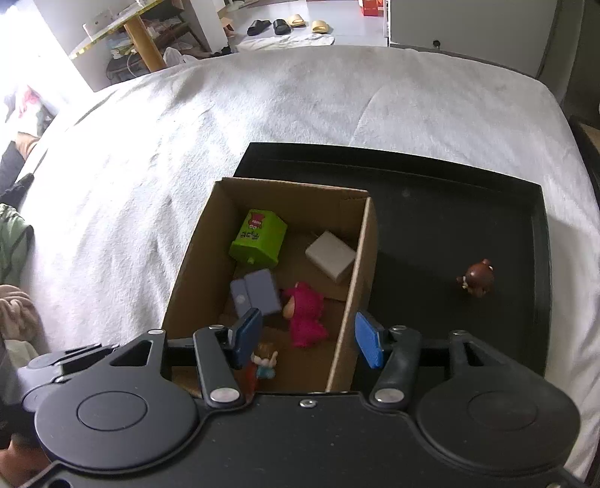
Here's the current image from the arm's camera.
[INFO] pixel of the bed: (263, 113)
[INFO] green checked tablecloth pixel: Not in this picture
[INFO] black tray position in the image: (450, 195)
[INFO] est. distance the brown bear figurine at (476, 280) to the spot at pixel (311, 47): 0.614 meters
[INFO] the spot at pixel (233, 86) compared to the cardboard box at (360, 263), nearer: The cardboard box at (360, 263)
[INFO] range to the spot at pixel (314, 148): 0.352 meters
